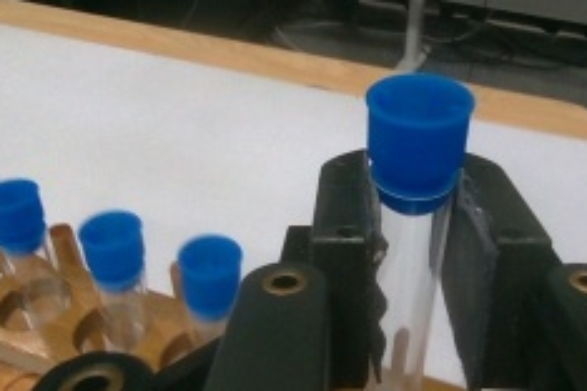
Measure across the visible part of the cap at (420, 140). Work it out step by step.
Actual size ≈ 1.8 cm
Edges: (420, 73), (420, 211)
Size in the image = 211 - 73 = 138 px
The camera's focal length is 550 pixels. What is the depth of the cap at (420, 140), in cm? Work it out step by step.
Distance = focal length * actual size / size in the image = 550 * 1.8 / 138 = 7.2 cm
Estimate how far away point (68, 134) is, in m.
0.404
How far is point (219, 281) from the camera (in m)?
0.137
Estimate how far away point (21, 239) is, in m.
0.158
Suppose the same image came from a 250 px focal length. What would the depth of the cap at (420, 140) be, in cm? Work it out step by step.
Distance = focal length * actual size / size in the image = 250 * 1.8 / 138 = 3.3 cm
